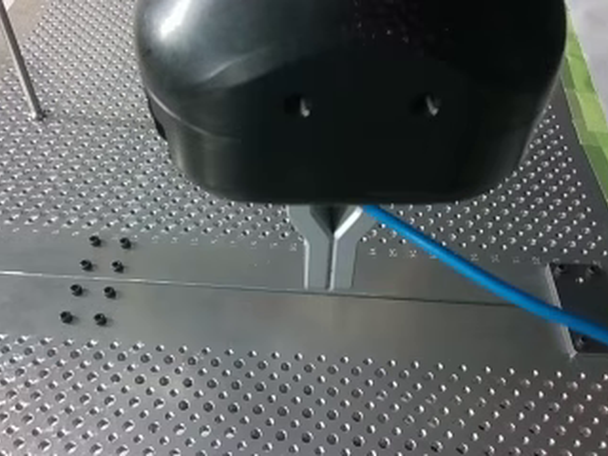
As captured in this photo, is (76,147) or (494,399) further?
(76,147)

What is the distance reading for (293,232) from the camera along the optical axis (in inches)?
23.32

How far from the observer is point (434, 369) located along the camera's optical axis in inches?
19.40

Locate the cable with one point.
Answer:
(521,293)

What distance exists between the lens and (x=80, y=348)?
48.9 cm

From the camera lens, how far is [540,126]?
724 mm

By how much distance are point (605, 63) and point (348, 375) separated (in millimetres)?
627

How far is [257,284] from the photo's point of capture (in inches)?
21.43

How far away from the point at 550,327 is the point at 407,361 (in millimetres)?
139

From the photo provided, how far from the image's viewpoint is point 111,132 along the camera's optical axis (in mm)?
687

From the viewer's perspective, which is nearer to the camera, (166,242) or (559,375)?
(559,375)

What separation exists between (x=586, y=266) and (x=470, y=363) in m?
0.168

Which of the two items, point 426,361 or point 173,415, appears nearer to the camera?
point 173,415

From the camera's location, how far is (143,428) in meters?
0.445

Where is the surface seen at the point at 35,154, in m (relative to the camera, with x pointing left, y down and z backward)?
(0.306, -0.083, -0.653)

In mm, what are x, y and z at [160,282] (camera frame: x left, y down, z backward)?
(136, 51, -542)

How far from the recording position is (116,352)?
19.26 inches

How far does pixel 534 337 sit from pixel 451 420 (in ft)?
0.391
